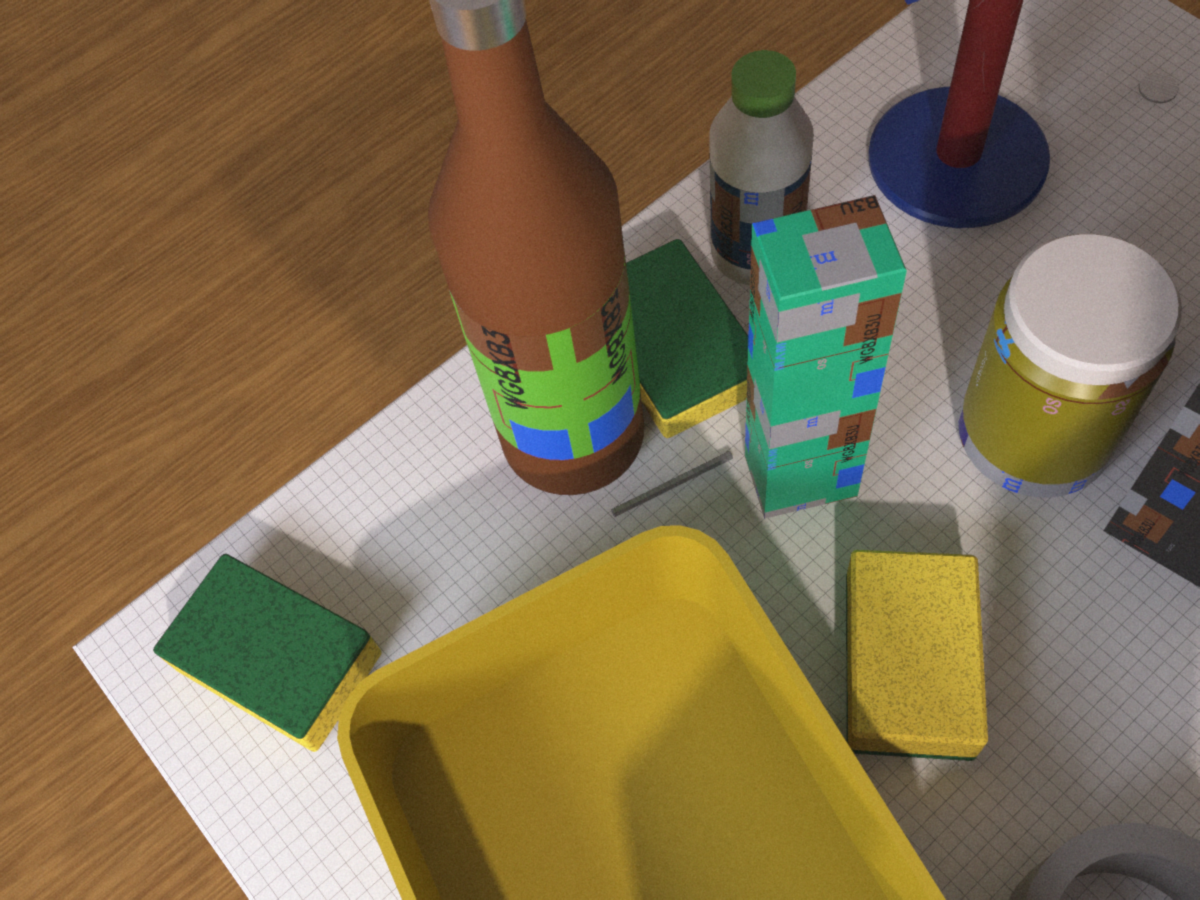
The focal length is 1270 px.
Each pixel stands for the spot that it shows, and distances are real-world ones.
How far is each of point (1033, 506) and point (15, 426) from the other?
4.413 ft

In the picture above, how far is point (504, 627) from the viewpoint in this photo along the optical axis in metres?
0.55

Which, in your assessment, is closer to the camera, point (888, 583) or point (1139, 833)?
point (1139, 833)

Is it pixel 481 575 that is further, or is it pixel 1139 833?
pixel 481 575

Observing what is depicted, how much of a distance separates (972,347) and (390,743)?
35.8cm

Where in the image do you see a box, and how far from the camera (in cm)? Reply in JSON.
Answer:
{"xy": [817, 350], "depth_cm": 50.0}

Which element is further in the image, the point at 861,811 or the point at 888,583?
the point at 888,583

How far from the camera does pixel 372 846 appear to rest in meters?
0.57

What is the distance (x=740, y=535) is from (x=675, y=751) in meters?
0.11

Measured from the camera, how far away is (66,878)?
131.7 cm

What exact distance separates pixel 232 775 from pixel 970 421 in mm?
390

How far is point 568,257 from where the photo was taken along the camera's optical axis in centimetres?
48.1

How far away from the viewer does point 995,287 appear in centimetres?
68.4

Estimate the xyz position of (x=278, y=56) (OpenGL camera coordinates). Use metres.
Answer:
(-0.466, 0.571, -1.840)

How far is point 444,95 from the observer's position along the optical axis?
1.78 m

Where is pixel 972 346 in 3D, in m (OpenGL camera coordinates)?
(0.196, 0.055, -0.668)

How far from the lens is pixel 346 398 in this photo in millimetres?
1559

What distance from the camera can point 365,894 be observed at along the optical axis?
56.5cm
